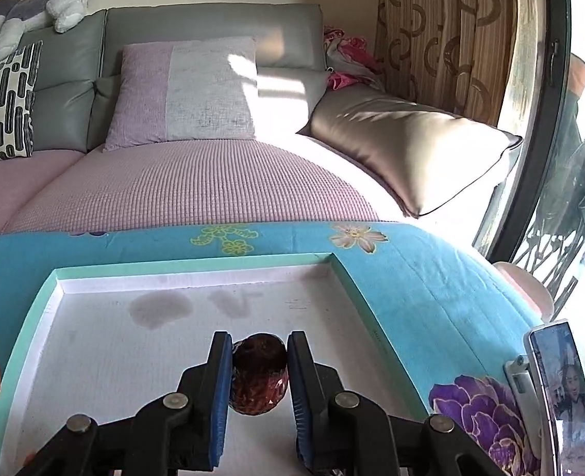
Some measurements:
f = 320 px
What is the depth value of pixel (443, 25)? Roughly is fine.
Approximately 78 centimeters

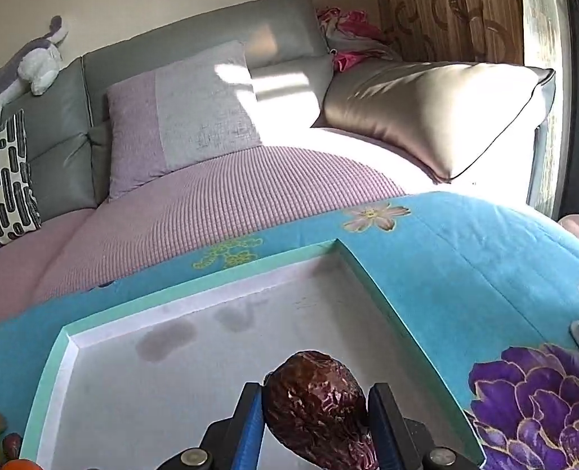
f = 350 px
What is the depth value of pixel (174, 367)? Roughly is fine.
Approximately 25 centimeters

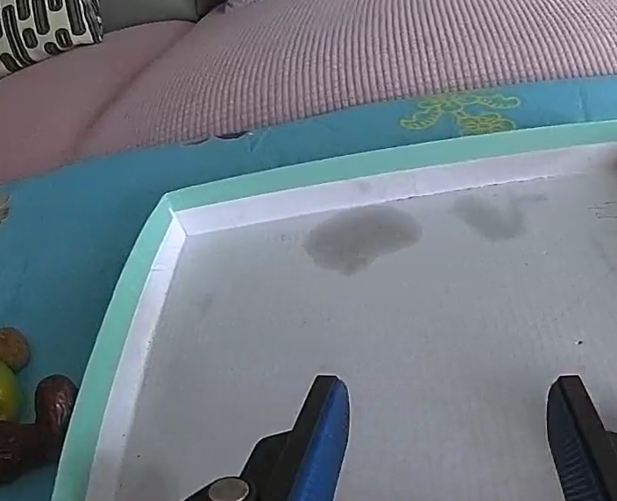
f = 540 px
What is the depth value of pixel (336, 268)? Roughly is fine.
Approximately 26 centimeters

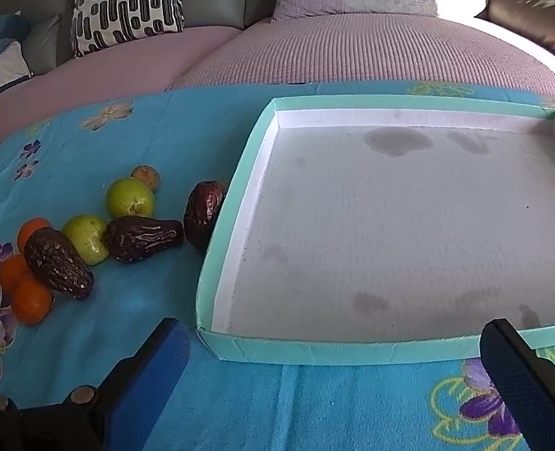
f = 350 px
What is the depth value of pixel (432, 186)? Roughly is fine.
Approximately 23 centimeters

